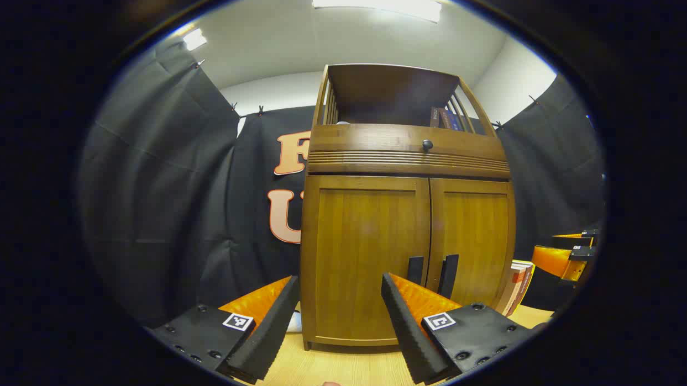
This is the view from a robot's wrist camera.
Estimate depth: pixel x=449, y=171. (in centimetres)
Approximately 35.7 centimetres
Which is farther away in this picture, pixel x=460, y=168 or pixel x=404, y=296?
Pixel x=460, y=168
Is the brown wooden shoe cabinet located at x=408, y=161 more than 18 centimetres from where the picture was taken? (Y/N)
Y
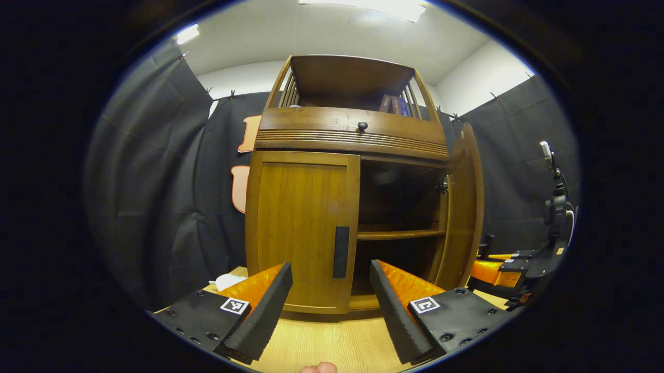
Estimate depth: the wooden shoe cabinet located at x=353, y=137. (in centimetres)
Approximately 40.0 centimetres
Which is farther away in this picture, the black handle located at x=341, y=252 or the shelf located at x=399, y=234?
The shelf
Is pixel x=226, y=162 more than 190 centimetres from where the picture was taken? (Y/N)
N
